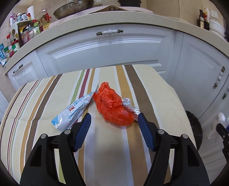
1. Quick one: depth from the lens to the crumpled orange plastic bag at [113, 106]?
The crumpled orange plastic bag at [113, 106] sits 13.5 cm from the camera.
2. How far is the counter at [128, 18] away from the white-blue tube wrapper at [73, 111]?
The actual distance between the counter at [128, 18] and the white-blue tube wrapper at [73, 111] is close to 40.9 cm.
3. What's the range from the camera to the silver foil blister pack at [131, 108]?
The silver foil blister pack at [131, 108] appears at a camera distance of 14.0 cm.
